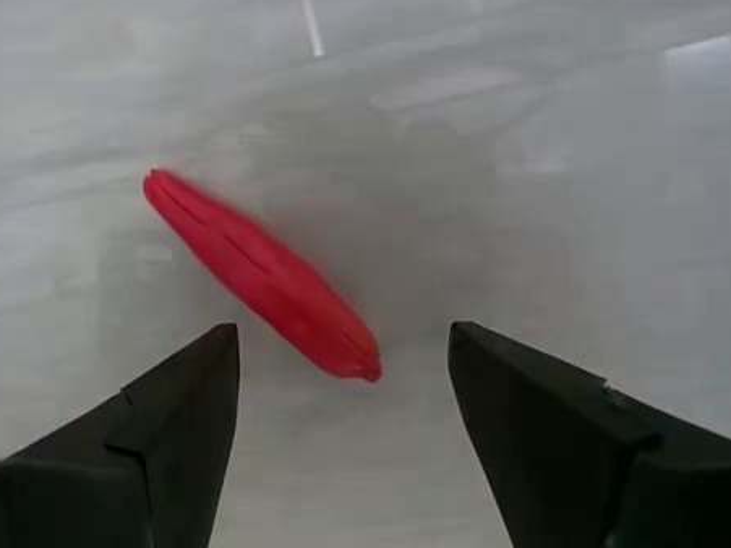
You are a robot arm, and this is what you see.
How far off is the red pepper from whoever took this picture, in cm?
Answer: 10.4
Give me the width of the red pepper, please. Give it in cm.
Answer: 1.4
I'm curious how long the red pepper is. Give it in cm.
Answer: 6.3
